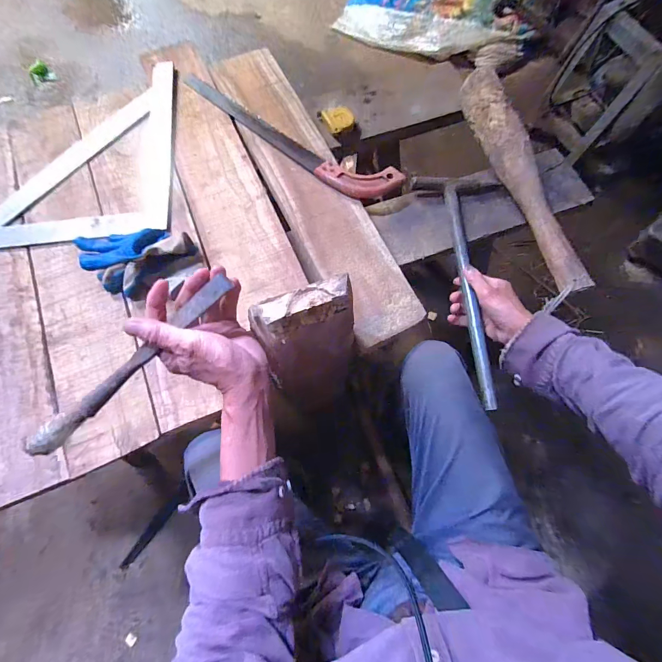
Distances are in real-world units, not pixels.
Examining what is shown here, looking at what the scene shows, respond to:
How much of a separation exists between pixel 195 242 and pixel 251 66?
0.437 m

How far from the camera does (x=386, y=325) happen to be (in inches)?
20.77

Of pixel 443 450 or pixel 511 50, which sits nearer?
pixel 443 450

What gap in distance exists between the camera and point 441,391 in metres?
0.493

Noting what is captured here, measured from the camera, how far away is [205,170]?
620mm

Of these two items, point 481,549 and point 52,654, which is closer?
point 481,549

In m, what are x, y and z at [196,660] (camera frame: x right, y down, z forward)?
(-0.105, 0.257, 0.267)

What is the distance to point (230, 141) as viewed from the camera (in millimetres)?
645

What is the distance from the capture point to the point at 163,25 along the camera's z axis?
61.93 inches

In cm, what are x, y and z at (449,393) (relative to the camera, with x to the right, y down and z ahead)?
(16.8, 8.9, 48.8)

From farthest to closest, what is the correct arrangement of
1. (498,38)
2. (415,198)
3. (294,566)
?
(498,38), (415,198), (294,566)

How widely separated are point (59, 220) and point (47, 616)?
105.0 centimetres

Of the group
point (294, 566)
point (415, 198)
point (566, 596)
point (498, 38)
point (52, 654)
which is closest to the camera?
point (294, 566)

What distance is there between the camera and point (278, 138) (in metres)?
0.648

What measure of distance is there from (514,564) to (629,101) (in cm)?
130.6

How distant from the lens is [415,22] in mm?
1439

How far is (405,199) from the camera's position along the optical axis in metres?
0.639

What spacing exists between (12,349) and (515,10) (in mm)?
1963

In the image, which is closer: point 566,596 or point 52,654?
point 566,596

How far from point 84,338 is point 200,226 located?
25.0 cm

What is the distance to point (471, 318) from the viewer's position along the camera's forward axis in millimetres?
555

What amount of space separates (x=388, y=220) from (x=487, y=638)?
58.6 cm

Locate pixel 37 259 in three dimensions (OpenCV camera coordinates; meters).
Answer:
(-0.476, -0.116, 0.557)
